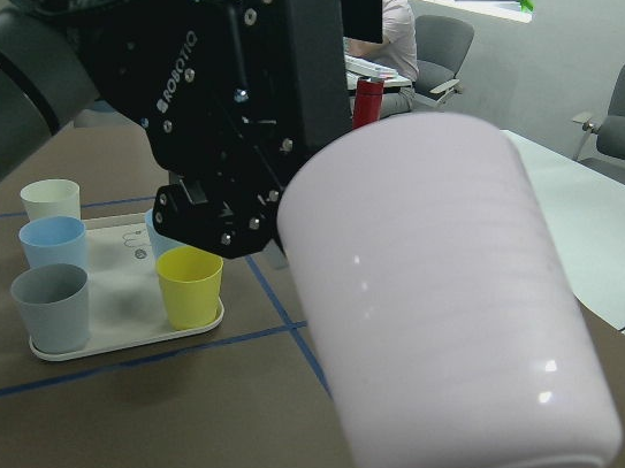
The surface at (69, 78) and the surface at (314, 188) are 15.0 cm apart.
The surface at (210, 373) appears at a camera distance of 58.1 cm.
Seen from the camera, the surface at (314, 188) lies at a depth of 15.9 cm.
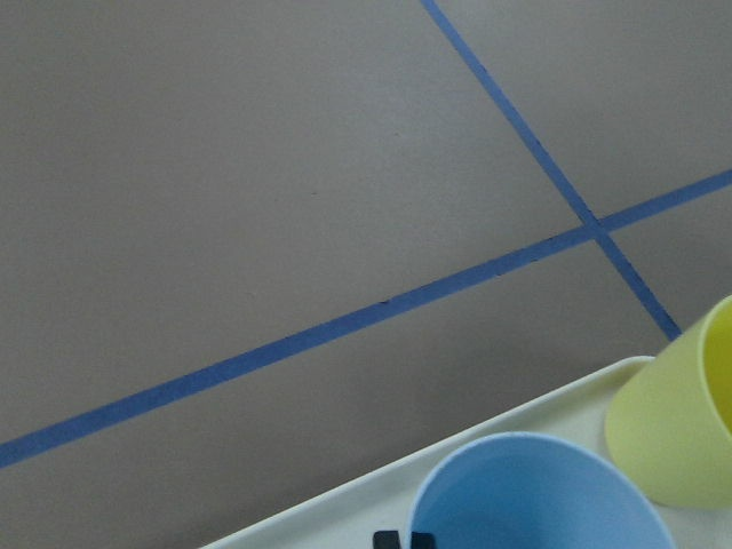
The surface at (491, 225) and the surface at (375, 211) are 6.6 cm apart.
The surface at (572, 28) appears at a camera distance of 39.5 cm.
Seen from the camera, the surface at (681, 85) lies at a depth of 37.9 cm.
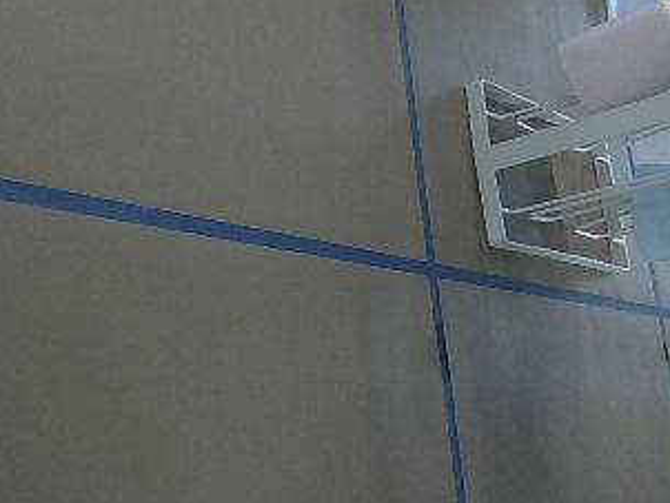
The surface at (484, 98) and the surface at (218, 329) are 38.7 cm apart.
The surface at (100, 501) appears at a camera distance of 45.7 cm.
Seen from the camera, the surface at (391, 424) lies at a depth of 64.8 cm.
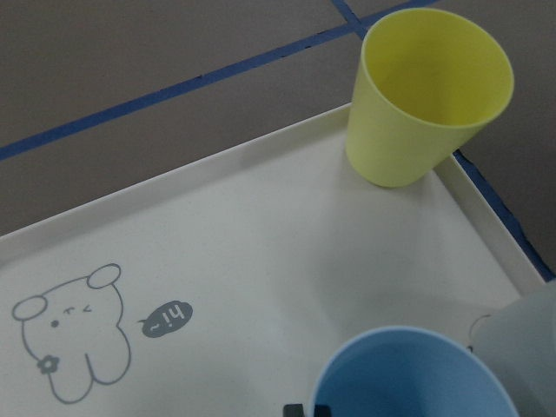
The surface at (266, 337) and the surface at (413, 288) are 9.2 cm apart.
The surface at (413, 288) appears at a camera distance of 24.1 cm.
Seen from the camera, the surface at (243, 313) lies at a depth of 23.0 cm.
